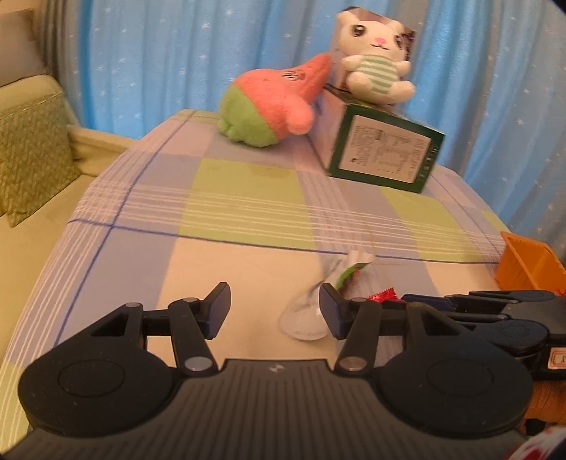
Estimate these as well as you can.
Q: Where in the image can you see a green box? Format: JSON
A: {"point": [386, 152]}
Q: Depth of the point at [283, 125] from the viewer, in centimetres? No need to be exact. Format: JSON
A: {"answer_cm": 42}
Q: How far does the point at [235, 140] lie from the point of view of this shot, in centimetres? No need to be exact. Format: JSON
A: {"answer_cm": 46}
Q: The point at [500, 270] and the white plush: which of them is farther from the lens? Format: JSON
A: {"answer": "white plush"}
